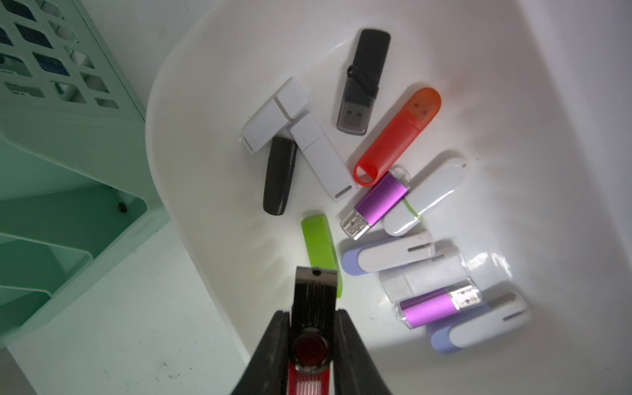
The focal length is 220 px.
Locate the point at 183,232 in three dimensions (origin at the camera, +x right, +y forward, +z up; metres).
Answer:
(-0.068, 0.115, -0.018)

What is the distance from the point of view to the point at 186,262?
0.207 meters

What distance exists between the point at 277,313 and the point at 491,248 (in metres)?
0.130

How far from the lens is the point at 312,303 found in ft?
0.278

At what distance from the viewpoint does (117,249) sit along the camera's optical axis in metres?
0.181

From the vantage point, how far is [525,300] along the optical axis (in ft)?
0.435

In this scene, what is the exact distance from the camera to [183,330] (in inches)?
8.87

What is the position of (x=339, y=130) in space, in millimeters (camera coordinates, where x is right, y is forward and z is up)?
(17, 145, 39)

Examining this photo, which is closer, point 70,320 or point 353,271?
point 353,271

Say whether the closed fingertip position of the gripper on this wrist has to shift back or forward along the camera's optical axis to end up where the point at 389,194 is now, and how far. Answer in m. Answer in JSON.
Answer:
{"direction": "forward", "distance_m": 0.042}

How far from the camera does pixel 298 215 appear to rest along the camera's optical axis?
16.4 centimetres

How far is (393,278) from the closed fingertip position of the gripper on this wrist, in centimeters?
7.4

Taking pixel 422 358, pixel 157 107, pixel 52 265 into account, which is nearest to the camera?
pixel 157 107

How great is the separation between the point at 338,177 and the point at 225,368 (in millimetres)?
214

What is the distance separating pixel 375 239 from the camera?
151 millimetres

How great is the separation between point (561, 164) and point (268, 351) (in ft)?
0.433

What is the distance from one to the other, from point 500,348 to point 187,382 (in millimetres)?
292

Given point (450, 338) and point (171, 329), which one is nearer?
point (450, 338)

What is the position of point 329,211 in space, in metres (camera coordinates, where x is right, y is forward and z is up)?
(0.011, 0.157, -0.011)

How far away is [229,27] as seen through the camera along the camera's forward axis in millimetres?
101

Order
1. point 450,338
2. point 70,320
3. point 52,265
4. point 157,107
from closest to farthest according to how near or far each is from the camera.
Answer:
point 157,107 → point 450,338 → point 52,265 → point 70,320

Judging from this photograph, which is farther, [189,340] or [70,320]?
[70,320]

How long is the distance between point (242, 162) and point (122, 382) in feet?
1.043

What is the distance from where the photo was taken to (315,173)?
5.91 inches

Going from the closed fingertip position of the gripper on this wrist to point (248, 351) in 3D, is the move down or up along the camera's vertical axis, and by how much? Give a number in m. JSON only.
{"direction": "down", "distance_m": 0.028}

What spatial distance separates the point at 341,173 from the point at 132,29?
19.7cm

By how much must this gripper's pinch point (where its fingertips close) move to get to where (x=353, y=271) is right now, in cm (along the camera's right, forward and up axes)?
(2.7, 5.7, 0.1)
